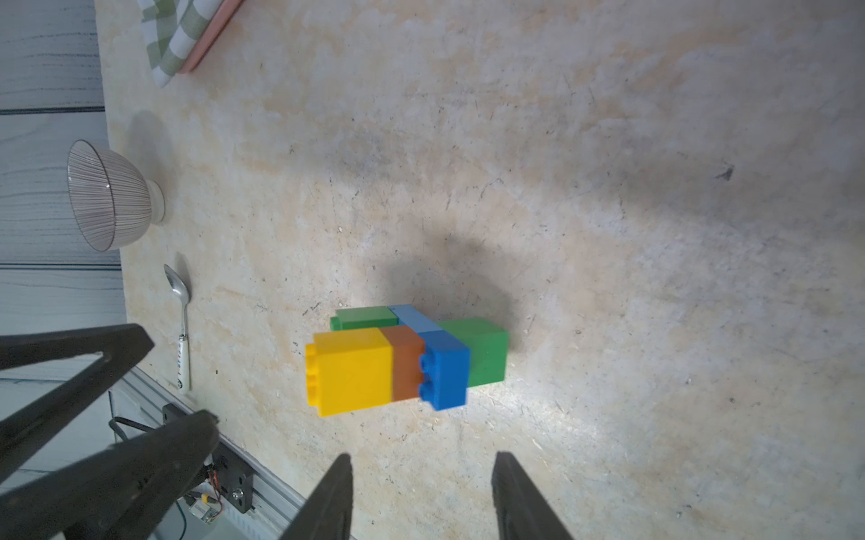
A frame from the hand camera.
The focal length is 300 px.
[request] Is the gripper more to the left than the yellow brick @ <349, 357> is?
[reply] no
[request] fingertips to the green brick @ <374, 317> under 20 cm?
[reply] yes
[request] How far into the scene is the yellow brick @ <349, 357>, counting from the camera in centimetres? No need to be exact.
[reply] The depth is 15 cm.
